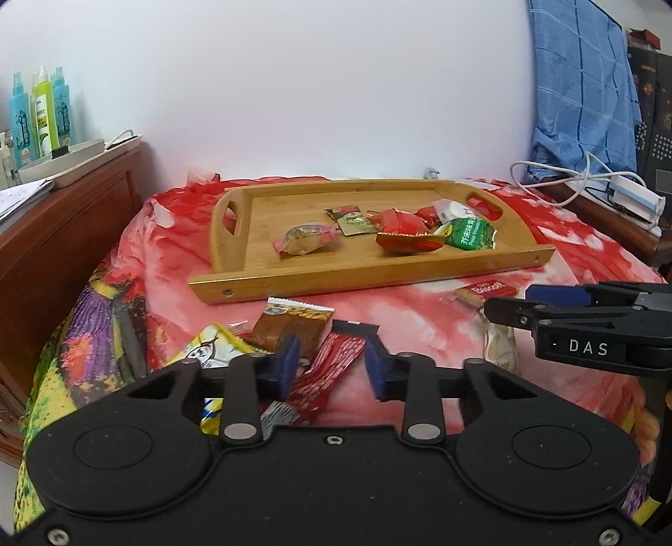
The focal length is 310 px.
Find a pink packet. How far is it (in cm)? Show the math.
Position in the image: (304, 239)
Edges: (274, 247), (336, 230)
Span in the image = sqrt((336 - 274)**2 + (247 - 230)**2) = 64 px
Real span ~ 6.3 cm
Distance from the camera = focal length * real span / span in the image = 310 * 6.3 / 64 = 30.5 cm
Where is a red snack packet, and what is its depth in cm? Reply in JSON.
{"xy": [340, 357], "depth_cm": 19.6}
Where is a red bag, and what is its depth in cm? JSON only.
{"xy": [405, 234], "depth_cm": 27.1}
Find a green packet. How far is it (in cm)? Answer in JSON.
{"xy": [468, 233], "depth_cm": 31.1}
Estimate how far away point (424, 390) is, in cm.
7.8
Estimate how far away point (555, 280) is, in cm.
28.1
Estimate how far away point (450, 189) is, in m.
0.46
